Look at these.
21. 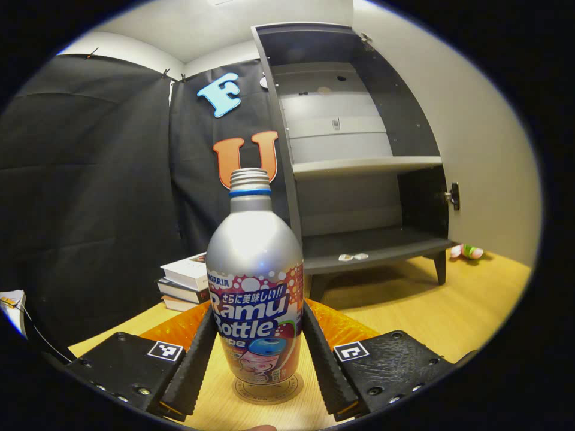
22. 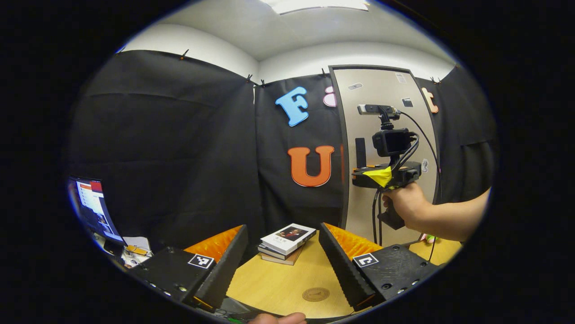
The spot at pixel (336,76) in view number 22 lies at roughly 16.9 inches from the camera.
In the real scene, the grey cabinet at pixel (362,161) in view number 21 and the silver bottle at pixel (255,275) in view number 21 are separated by 11.8 inches, point to point.
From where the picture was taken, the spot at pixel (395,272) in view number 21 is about 18.3 inches away.
